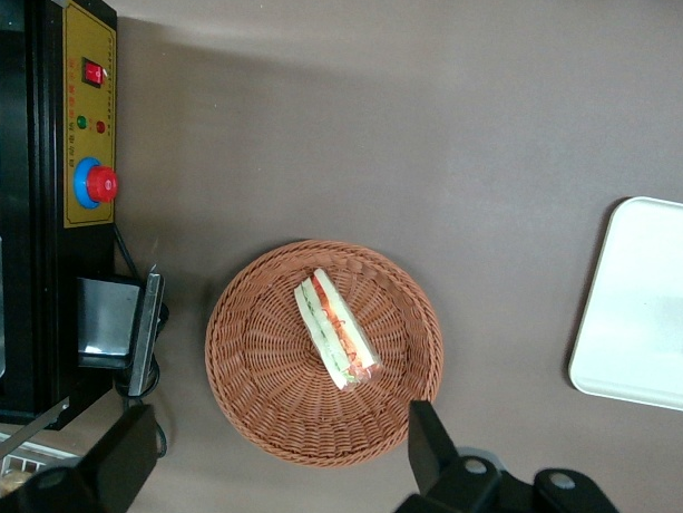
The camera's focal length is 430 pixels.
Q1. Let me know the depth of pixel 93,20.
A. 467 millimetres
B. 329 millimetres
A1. A

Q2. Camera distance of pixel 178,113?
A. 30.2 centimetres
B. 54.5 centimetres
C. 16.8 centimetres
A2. B

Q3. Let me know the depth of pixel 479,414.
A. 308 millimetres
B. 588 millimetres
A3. B

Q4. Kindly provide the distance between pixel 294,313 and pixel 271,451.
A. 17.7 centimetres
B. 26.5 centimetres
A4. A

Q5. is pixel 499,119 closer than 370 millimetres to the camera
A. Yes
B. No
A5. B

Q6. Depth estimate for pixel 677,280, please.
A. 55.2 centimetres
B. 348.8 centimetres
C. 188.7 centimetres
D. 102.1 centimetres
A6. A

